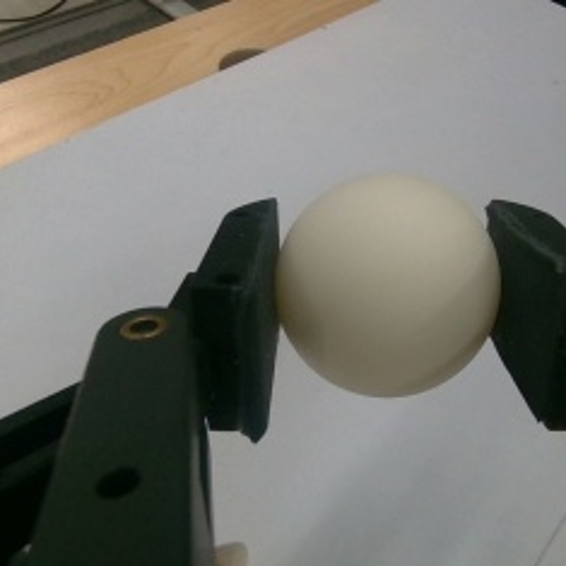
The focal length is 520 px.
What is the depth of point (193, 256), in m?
0.245
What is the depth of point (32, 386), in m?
0.200
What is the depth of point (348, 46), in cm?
37.2
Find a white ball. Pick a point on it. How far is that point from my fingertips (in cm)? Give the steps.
Where the fingertips would meet: pixel (371, 266), depth ≈ 10.8 cm
White ball: pixel (386, 283), depth ≈ 9.6 cm
Ahead = object depth - fingertip depth = 9.6 - 10.8 = -1.2 cm
Right of the fingertips ≈ 0.2 cm
Down from the fingertips ≈ 0.4 cm
Straight-line distance = sqrt(ahead^2 + right^2 + down^2) = sqrt((-1.2)^2 + 0.2^2 + 0.4^2) = 1.3 cm
